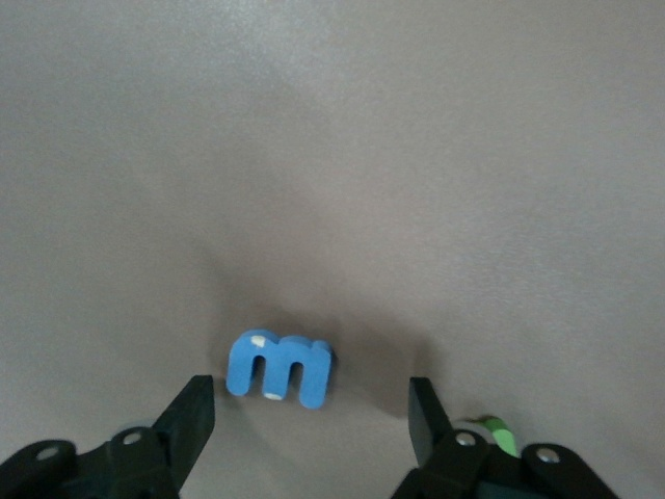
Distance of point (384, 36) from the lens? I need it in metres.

0.137 metres

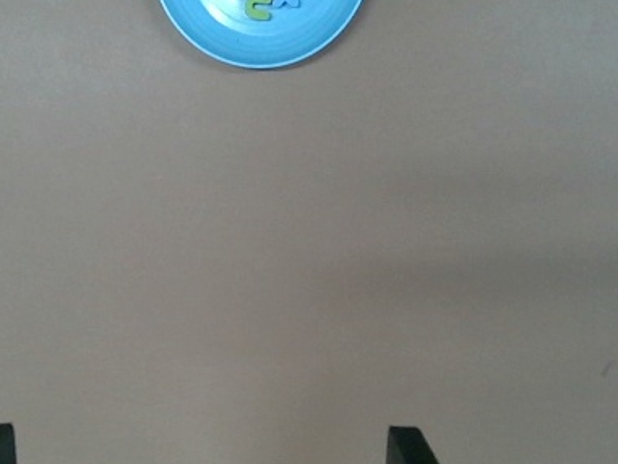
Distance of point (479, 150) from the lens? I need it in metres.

0.630 metres

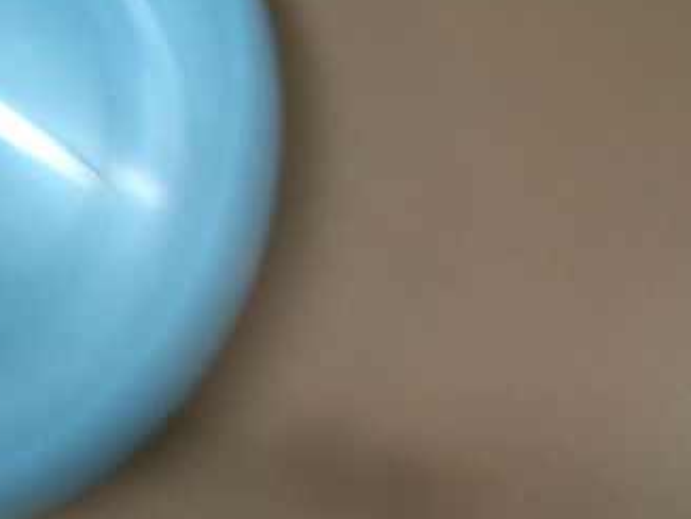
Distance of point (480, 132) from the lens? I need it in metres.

0.216 metres

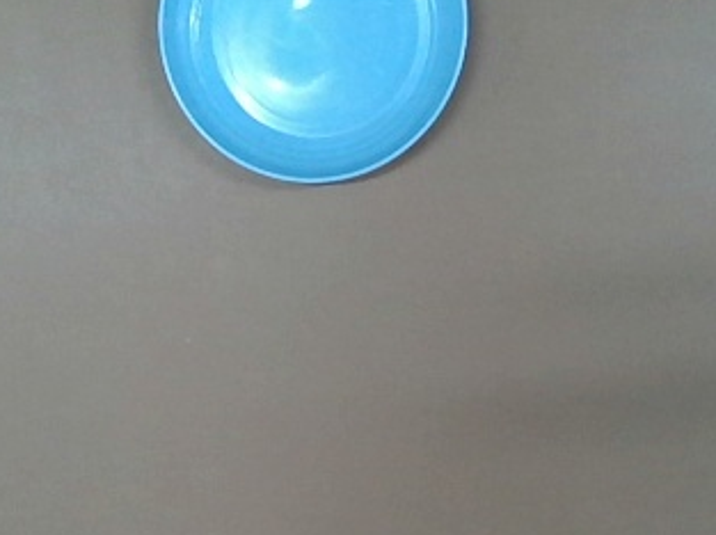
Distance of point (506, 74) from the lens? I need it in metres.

0.610 metres

